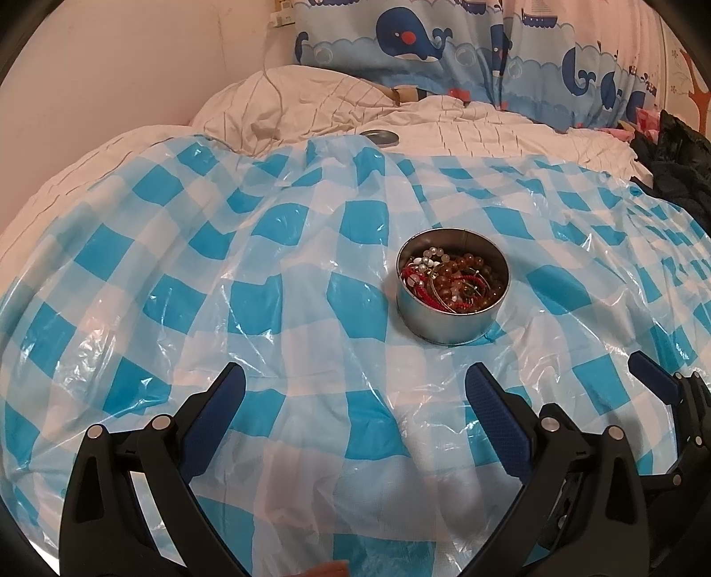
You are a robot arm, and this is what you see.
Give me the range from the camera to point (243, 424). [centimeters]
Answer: About 16.3 centimeters.
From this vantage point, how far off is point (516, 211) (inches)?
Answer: Estimated at 11.8 inches.
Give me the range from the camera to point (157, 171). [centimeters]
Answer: 26.0 centimeters from the camera.
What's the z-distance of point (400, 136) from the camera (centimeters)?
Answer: It's 61.2 centimeters away.
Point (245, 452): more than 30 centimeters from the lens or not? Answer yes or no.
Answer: No.
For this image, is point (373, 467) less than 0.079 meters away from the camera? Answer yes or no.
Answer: No.
